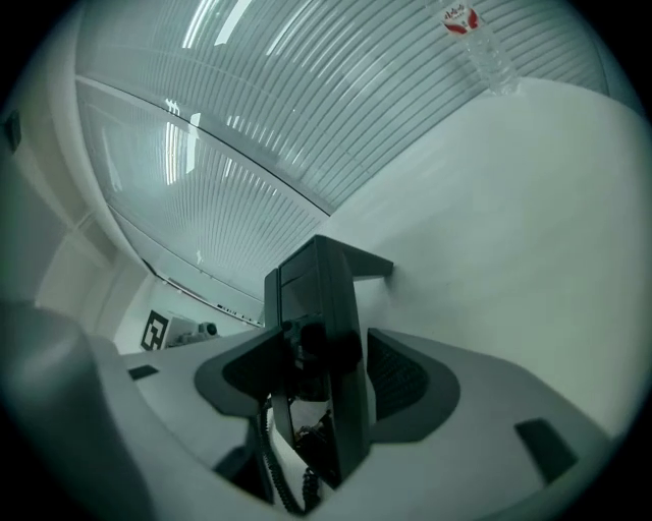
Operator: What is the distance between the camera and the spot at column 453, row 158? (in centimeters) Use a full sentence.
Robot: In camera coordinates, the spot at column 453, row 158 has a depth of 16.6 centimeters.
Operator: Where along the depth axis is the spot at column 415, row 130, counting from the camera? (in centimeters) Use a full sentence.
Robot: Measured from the camera, the spot at column 415, row 130 is 25.2 centimeters away.
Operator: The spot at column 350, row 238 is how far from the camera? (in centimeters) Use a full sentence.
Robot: Relative to the camera, the spot at column 350, row 238 sits at a depth of 30.2 centimeters.
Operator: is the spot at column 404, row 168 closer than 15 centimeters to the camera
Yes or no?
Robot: No
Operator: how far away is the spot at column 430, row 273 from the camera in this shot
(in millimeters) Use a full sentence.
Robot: The spot at column 430, row 273 has a depth from the camera of 138 millimeters.
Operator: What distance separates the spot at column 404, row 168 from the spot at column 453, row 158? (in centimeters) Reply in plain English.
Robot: Straight-line distance, the spot at column 404, row 168 to the spot at column 453, row 158: 10.5 centimeters.
